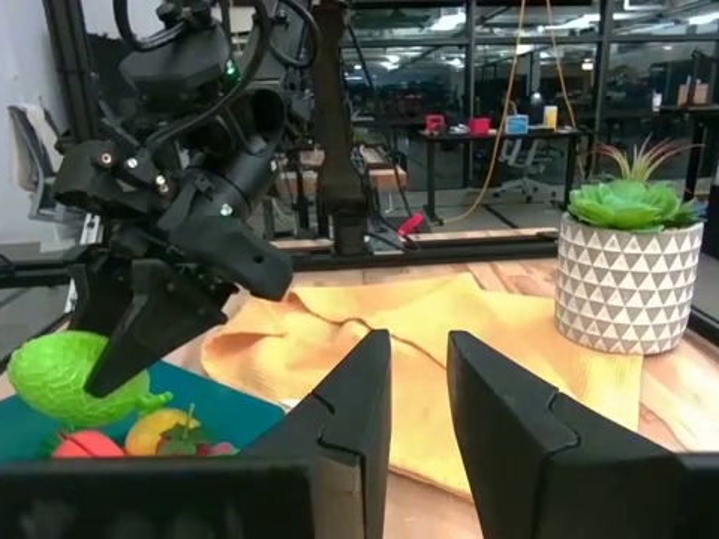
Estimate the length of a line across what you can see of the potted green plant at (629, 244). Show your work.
Real size: about 12.4 cm
Edge pixels: (561, 238), (698, 251)
Size in pixels = sqrt((698 - 561)^2 + (251 - 238)^2) = 138 px
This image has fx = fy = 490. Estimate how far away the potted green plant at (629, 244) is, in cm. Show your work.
Distance from the camera = focal length * real size / size in pixels = 490 * 12.4 / 138 = 44.0 cm
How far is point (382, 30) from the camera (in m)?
4.397
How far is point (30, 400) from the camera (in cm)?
25.1
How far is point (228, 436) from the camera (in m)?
0.332
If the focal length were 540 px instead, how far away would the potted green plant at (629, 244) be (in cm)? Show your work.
Distance from the camera = focal length * real size / size in pixels = 540 * 12.4 / 138 = 48.5 cm
